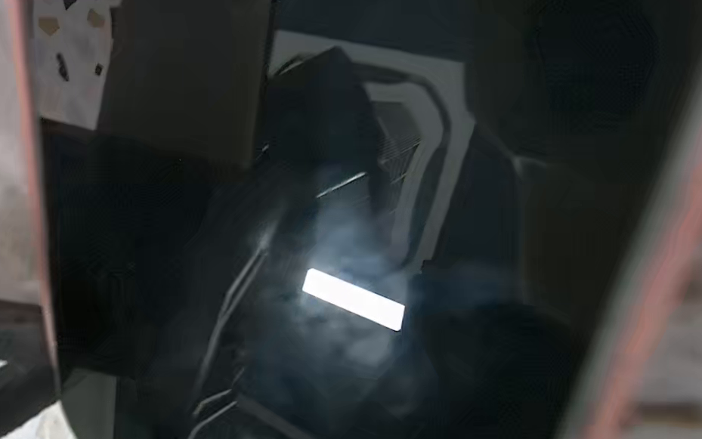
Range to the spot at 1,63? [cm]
8.1 cm
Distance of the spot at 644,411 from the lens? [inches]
2.3 in
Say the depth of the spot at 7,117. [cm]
8.3 cm
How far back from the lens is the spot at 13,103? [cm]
8.2 cm
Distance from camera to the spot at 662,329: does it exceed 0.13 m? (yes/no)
no
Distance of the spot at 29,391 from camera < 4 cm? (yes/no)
no
